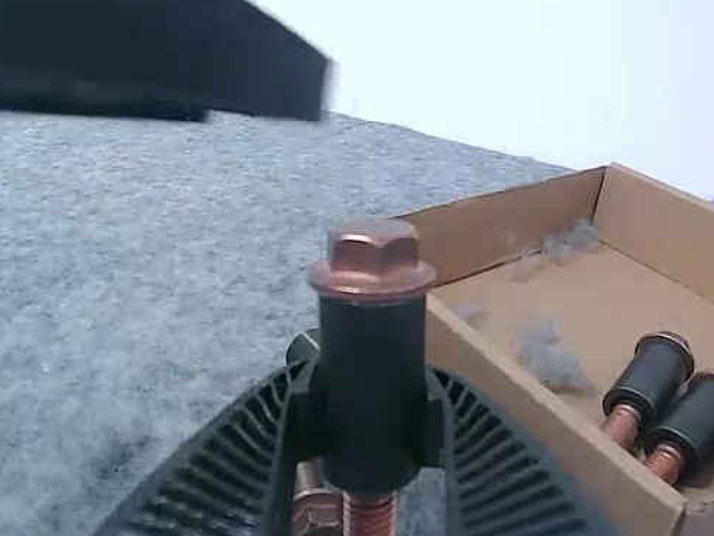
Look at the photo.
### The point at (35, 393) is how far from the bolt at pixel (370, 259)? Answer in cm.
Approximately 17 cm.

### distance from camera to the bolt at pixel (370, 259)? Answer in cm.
Approximately 11 cm.

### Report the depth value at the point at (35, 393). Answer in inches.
The depth is 9 in.

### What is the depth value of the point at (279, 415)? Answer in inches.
Looks like 4 in.

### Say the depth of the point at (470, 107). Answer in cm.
Around 46 cm.

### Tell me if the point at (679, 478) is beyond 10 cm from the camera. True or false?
true

